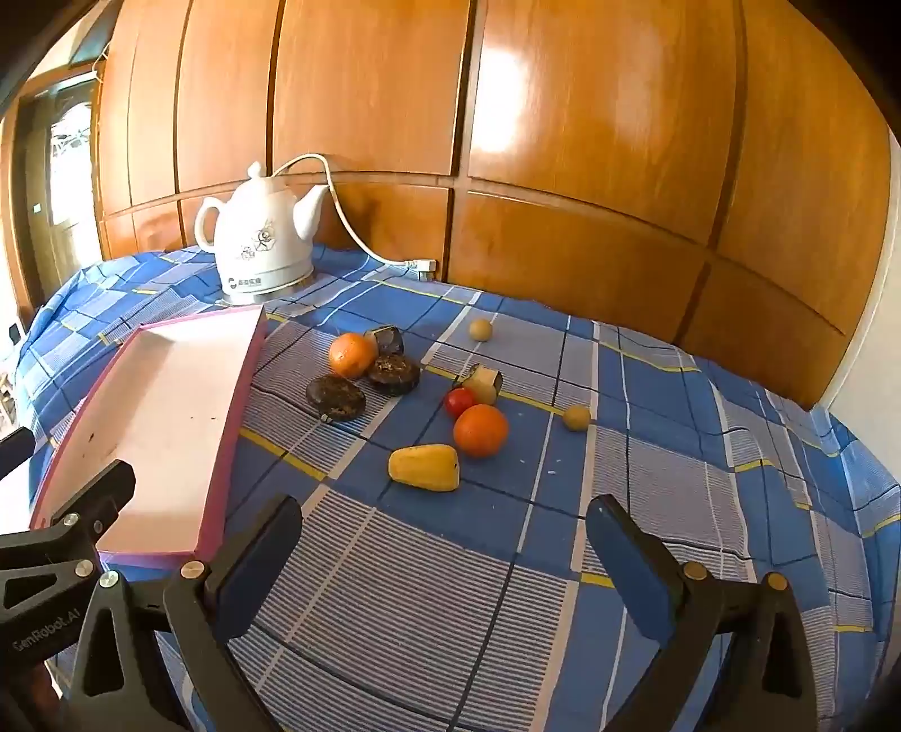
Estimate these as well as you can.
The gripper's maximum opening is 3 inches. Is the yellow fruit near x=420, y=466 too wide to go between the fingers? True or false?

False

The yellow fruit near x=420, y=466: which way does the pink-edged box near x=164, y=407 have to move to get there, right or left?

Right

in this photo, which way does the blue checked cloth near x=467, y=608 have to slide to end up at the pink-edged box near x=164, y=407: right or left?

Left

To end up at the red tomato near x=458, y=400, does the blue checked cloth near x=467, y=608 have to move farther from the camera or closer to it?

Farther

